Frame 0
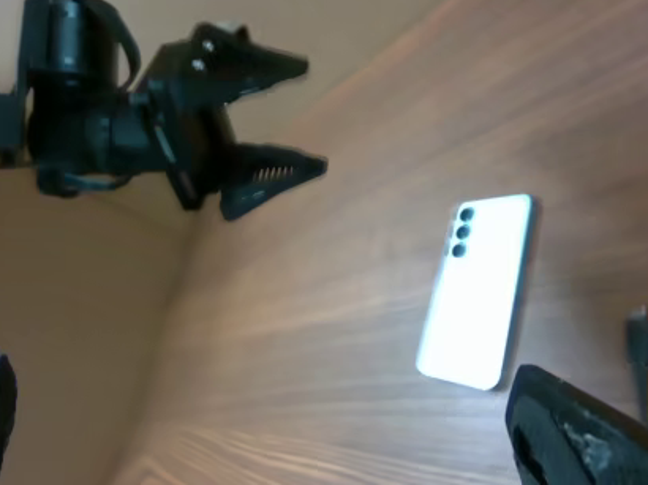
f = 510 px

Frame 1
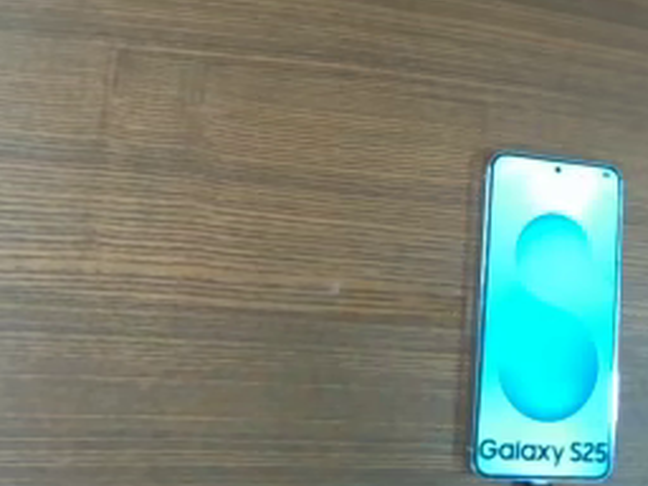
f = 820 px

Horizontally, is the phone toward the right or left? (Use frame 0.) Right
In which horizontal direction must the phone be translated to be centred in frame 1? Left
